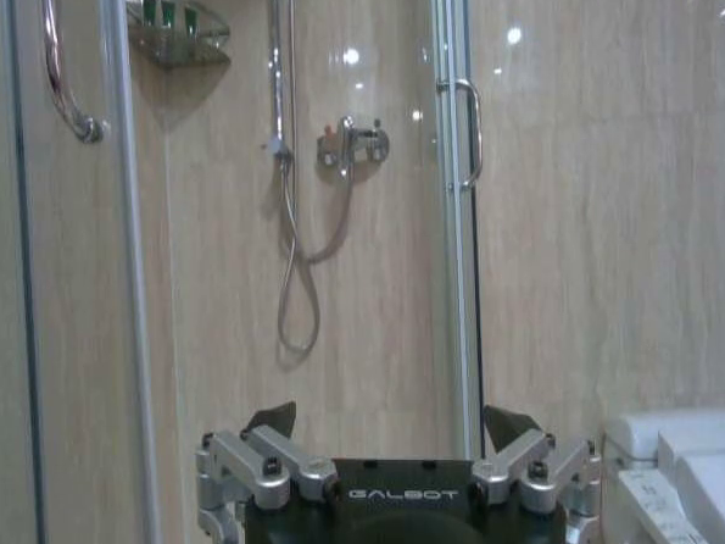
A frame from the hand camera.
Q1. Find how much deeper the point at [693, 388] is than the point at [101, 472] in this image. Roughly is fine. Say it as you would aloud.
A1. Seventeen centimetres

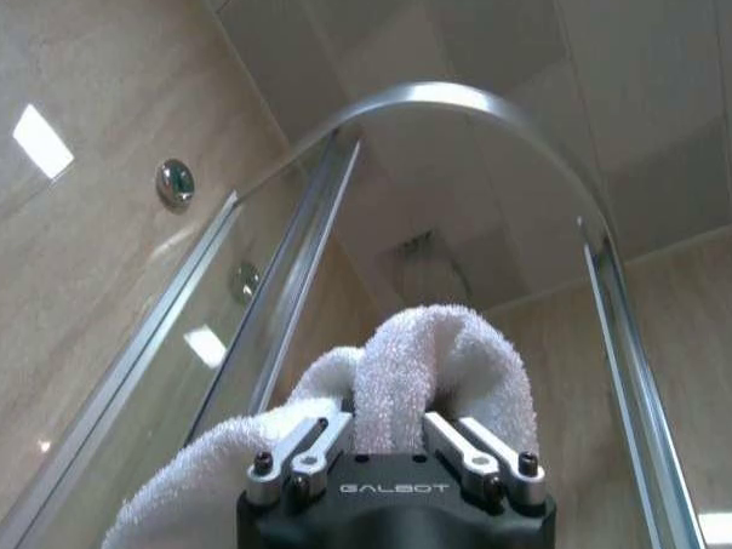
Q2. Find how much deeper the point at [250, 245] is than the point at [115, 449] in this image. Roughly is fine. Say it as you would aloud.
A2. Forty-two centimetres

